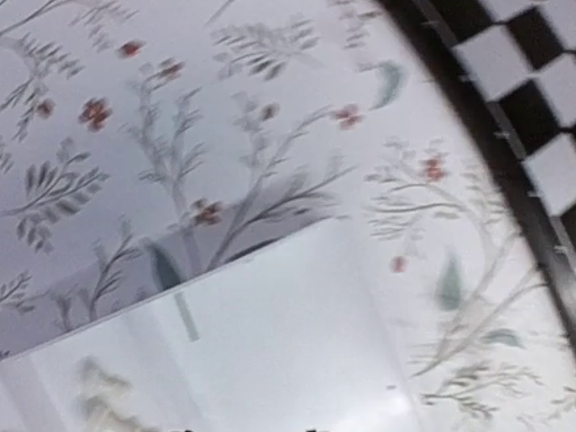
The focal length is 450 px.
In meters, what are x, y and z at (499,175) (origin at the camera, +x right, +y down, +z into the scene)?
(0.104, -0.020, 0.203)

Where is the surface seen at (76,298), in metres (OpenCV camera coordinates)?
(-0.109, 0.043, 0.212)

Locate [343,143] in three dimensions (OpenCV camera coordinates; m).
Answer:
(0.027, -0.035, 0.215)

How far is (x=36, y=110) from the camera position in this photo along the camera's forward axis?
21.4 cm

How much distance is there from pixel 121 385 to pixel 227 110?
150mm

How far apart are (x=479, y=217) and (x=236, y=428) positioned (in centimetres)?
16.3

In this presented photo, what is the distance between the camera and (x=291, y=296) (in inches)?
8.30

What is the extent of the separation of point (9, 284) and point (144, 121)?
11.8cm

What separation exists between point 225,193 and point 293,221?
35 mm

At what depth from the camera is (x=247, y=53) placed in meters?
0.215

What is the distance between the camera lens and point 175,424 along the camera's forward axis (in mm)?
208

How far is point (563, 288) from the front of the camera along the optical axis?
0.198 m

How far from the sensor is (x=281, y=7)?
0.709 ft

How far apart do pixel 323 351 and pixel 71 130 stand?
0.564ft

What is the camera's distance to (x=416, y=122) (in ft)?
0.705

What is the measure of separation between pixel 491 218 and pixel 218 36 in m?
0.167

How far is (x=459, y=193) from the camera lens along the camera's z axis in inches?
8.43

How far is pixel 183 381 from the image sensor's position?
0.209 metres
